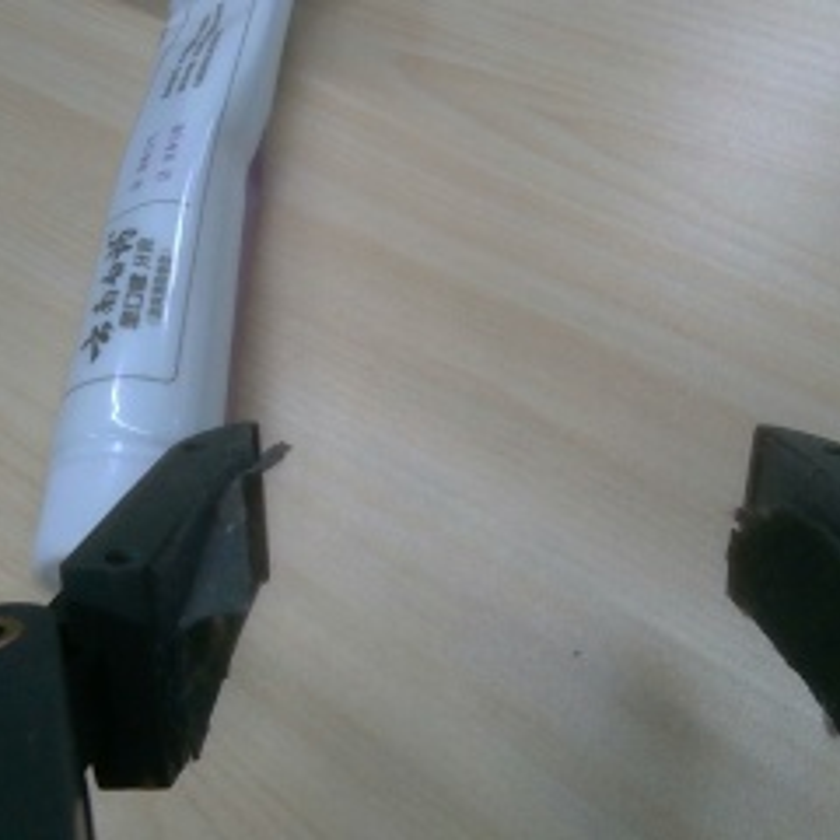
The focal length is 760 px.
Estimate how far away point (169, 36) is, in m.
0.204
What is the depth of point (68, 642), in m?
0.065
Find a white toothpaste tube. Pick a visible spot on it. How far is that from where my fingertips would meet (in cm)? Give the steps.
Where the fingertips would meet: pixel (492, 464), depth ~ 11.2 cm
White toothpaste tube: pixel (152, 348), depth ~ 13.8 cm
Forward = object depth - fingertip depth = 13.8 - 11.2 = 2.6 cm
Right of the fingertips ~ -6.0 cm
Down from the fingertips ~ -1.9 cm
Distance = sqrt(forward**2 + right**2 + down**2) = sqrt(2.6**2 + (-6.0)**2 + (-1.9)**2) = 6.8 cm
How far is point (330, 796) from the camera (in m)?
0.125
